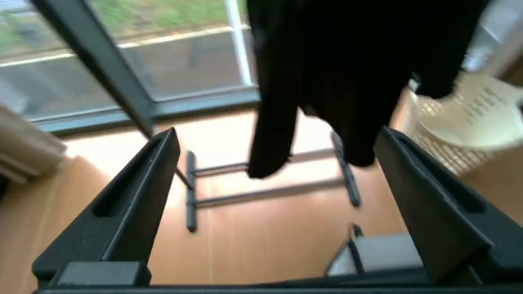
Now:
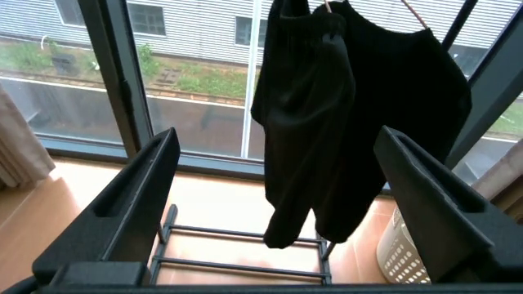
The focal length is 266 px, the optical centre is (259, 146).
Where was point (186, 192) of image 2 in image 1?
[196, 135]
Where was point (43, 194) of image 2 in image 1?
[68, 175]
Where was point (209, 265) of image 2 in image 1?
[239, 196]
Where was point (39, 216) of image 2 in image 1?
[74, 194]
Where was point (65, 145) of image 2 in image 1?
[67, 123]
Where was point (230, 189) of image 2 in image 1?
[238, 121]
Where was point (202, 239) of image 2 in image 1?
[226, 175]
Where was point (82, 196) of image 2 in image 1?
[104, 166]
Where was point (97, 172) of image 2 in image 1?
[112, 140]
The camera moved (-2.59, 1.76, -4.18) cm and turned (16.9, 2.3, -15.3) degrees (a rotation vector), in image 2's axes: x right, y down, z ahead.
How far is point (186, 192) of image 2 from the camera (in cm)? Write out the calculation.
In image 1: (196, 135)
Lens distortion: small
Without the rotation = (196, 135) rotated by (-16.9, -2.3, 15.3) degrees = (178, 196)
Parallax in x = 178 − 186 = -8 px, too small to triangulate
Estimated depth ≈ 147.4 cm
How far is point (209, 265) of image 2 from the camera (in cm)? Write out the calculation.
In image 1: (239, 196)
Lens distortion: small
Without the rotation = (239, 196) rotated by (-16.9, -2.3, 15.3) degrees = (201, 274)
Parallax in y = 274 − 265 = 9 px, too small to triangulate
Estimated depth ≈ 117.4 cm
